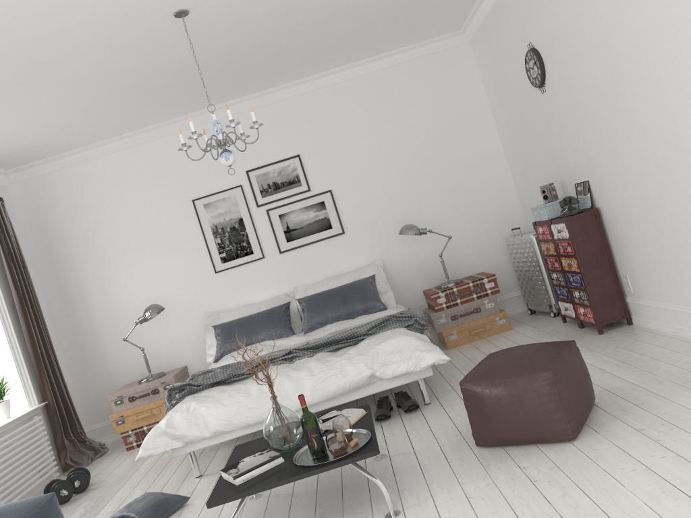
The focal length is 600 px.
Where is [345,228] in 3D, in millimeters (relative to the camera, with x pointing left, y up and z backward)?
(4, 318, -6344)

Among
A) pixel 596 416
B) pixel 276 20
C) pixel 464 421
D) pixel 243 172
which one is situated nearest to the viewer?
pixel 596 416

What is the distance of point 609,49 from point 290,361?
3.03 m

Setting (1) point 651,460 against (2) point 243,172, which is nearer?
(1) point 651,460

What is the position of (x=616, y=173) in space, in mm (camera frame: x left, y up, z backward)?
(-1882, 593, -4157)

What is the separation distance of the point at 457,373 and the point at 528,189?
2.24m

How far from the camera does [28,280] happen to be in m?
5.87

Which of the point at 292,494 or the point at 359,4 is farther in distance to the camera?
the point at 359,4

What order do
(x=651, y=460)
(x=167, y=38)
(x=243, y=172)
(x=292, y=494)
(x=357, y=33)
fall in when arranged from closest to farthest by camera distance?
(x=651, y=460)
(x=292, y=494)
(x=167, y=38)
(x=357, y=33)
(x=243, y=172)

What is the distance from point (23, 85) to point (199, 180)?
2.18 metres

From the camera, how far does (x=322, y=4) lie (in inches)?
178

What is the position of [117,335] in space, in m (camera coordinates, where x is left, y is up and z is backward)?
(2.41, -0.81, -6.32)

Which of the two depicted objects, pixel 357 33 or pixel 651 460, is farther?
pixel 357 33

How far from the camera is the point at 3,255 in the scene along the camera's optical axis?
5641mm

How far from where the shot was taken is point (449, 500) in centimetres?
269

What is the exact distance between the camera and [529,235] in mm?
5616

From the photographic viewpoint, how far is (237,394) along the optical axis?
4.09 meters

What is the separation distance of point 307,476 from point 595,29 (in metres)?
3.25

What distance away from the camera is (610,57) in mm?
3779

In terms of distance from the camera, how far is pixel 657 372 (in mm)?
3433

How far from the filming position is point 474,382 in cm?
309

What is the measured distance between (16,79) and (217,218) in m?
2.48

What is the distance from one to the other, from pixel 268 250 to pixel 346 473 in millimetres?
3322
